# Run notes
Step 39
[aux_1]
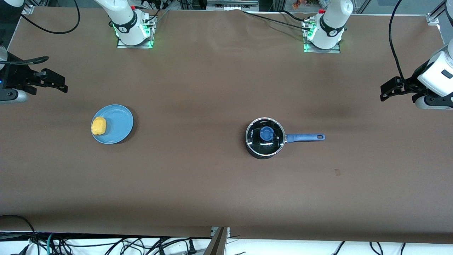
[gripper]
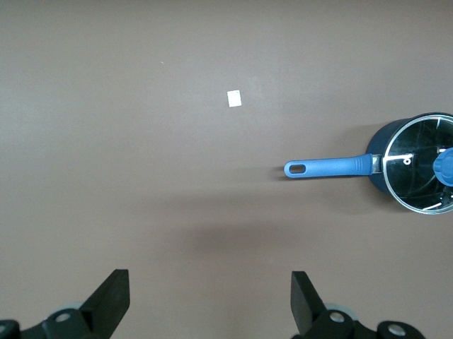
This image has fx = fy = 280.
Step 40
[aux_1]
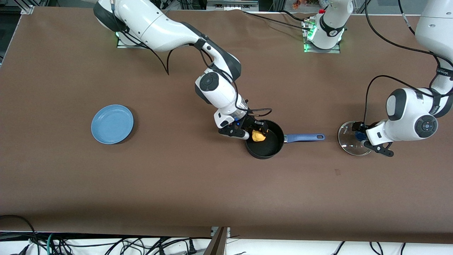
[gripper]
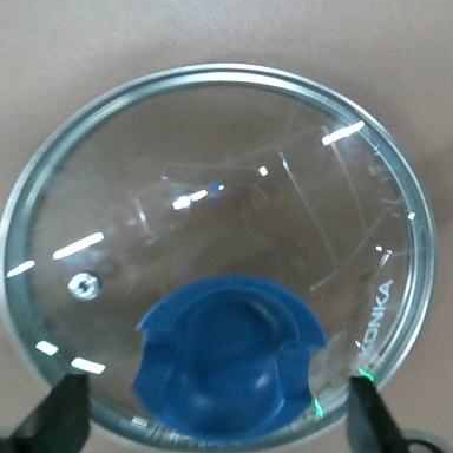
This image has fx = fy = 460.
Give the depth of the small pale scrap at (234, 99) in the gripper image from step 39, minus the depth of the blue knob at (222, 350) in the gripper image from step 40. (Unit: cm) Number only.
42
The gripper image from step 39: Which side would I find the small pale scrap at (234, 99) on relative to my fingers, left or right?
right
